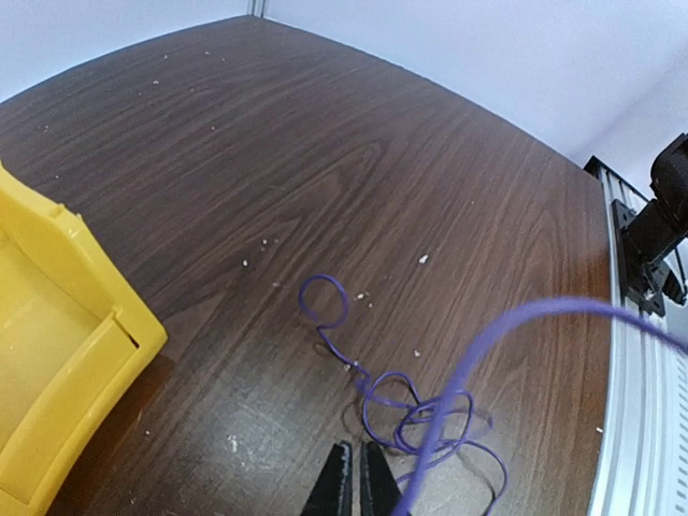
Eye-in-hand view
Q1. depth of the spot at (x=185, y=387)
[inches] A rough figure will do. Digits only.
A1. 6

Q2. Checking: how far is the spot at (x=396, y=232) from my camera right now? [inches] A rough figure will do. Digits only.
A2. 11

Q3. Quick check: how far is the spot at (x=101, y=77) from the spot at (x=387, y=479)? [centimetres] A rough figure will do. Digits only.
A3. 50

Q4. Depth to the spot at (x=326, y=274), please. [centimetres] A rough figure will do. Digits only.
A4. 23

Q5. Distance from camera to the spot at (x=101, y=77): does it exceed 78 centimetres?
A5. Nope.

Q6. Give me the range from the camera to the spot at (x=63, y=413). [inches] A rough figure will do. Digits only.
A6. 4

